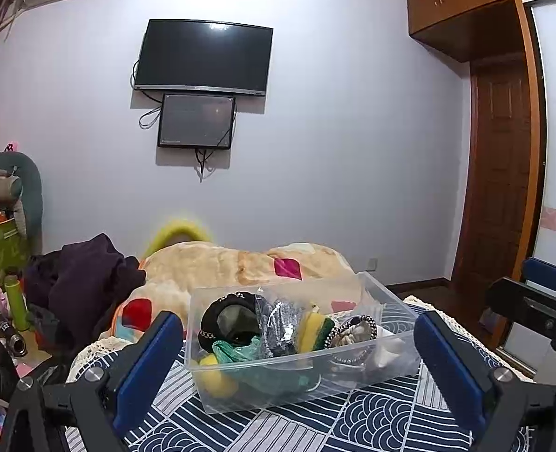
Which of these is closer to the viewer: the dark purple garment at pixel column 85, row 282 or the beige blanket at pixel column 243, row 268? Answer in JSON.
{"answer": "dark purple garment"}
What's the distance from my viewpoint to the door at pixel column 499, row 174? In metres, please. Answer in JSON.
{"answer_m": 1.70}
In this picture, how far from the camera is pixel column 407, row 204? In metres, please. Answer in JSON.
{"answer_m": 1.99}
